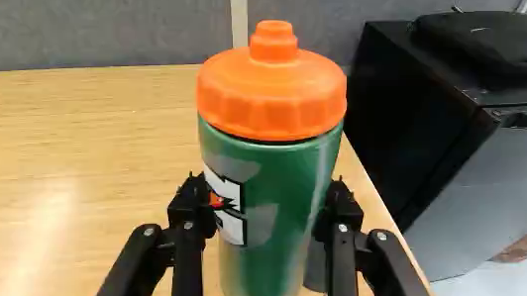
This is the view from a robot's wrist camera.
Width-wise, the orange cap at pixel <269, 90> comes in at 6cm.
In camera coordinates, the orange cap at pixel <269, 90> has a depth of 9cm.
